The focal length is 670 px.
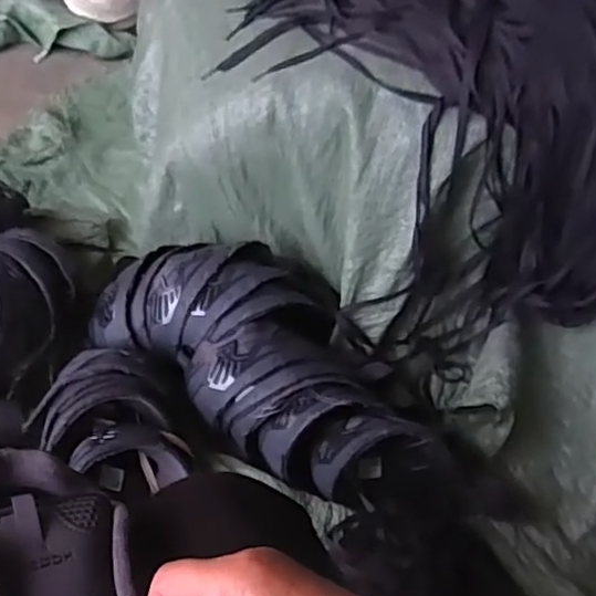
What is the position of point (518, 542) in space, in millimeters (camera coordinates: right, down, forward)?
(263, 301, 841)

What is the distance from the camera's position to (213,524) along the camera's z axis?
386 millimetres

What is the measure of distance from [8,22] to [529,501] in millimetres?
1150

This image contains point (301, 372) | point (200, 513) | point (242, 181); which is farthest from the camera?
point (242, 181)

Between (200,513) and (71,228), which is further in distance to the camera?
(71,228)

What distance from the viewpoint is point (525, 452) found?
94.7 centimetres

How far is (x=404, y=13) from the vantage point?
835 mm

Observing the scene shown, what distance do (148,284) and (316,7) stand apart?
35.5cm

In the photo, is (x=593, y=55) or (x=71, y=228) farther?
(x=71, y=228)

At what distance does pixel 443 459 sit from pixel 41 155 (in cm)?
76.8

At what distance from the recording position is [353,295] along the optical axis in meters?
0.88

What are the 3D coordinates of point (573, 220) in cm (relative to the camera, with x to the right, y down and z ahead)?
(28.9, -7.0, 85.9)

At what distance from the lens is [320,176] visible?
0.86m

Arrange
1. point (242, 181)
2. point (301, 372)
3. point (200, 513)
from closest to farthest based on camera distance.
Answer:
point (200, 513) → point (301, 372) → point (242, 181)

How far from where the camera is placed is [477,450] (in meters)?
0.90

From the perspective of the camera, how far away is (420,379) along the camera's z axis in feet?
3.13

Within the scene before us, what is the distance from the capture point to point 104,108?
1.21 metres

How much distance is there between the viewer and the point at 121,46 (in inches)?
49.37

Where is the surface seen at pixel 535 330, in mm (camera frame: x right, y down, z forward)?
(308, 57, 1005)

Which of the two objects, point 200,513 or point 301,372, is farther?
point 301,372

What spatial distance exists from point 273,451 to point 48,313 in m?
0.31

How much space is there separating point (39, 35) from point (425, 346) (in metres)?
0.86

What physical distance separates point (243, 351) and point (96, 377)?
0.17m
